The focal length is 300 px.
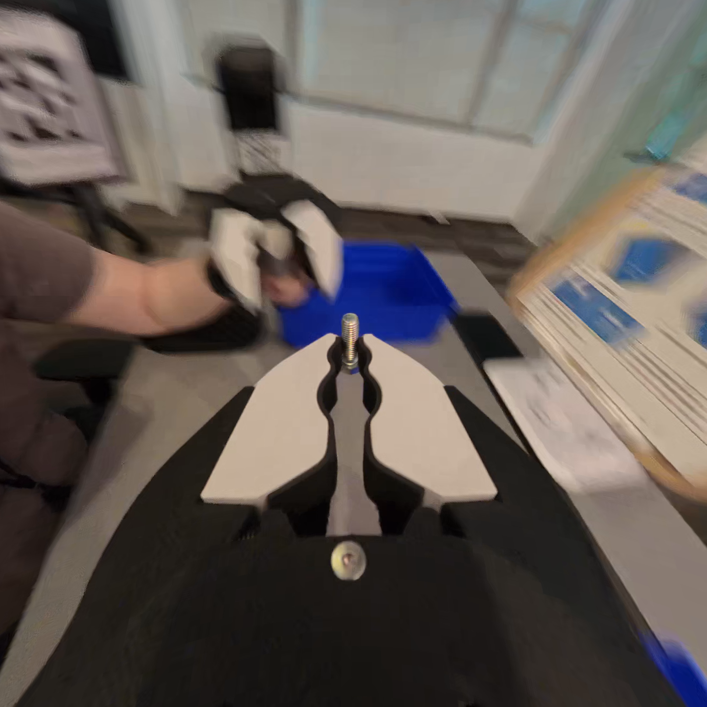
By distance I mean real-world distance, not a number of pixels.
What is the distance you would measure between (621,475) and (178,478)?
592 millimetres

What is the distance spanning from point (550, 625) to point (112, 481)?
1.417 ft

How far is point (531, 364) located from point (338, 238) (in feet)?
1.710

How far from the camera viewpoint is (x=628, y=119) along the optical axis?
245.5 centimetres

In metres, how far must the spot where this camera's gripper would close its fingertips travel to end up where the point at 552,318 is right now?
0.392

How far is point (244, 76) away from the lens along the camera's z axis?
19.2 centimetres

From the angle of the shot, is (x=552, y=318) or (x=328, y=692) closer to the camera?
(x=328, y=692)

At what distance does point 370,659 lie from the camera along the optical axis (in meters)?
0.040

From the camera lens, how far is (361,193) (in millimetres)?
2809

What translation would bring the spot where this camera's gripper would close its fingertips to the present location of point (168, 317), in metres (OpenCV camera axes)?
(-0.268, -0.046, 0.285)

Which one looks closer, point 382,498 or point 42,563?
point 382,498

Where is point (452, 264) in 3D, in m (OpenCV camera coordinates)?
(0.274, -0.244, 0.819)

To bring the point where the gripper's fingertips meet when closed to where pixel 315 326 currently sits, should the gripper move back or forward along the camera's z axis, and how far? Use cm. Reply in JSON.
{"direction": "forward", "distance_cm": 32.1}

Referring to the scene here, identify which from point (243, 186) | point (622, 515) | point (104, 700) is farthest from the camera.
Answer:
point (622, 515)

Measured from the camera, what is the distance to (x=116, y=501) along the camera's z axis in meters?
0.322

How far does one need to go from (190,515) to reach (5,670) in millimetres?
369

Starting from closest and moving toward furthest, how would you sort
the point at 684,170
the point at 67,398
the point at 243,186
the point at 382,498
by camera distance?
1. the point at 382,498
2. the point at 243,186
3. the point at 684,170
4. the point at 67,398

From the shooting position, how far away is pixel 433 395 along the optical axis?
92 millimetres

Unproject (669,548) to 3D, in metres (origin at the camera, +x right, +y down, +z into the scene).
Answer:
(0.405, 0.250, 0.380)

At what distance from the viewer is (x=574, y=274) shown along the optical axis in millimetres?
406

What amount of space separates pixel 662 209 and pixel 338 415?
0.467 meters

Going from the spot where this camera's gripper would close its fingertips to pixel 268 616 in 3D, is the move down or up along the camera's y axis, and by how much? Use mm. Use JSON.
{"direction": "down", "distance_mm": 45}

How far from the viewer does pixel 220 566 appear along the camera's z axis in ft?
0.162

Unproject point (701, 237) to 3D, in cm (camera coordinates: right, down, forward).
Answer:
(36.4, -12.1, 31.0)

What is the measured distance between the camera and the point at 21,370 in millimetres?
336

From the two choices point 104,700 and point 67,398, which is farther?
point 67,398

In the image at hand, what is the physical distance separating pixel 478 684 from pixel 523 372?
59.8 cm
